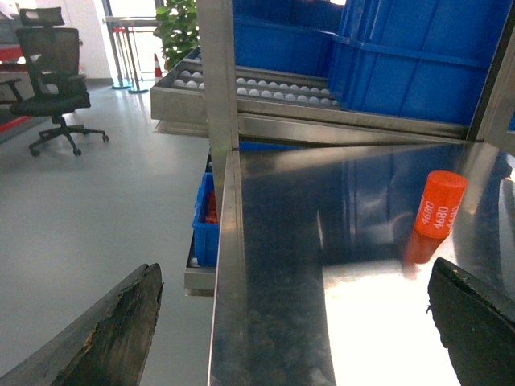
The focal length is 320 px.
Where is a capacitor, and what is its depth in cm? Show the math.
Pixel: (439, 204)
Endpoints: (422, 197), (456, 210)
Size in pixels = √((456 − 422)² + (210 − 197)²) = 36 px
Physical size ≈ 4.5 cm
Depth = focal length × physical size / size in pixels = 320 × 4.5 / 36 = 40.0 cm
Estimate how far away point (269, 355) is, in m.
0.285
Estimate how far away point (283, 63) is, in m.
1.197
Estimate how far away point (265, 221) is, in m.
0.486
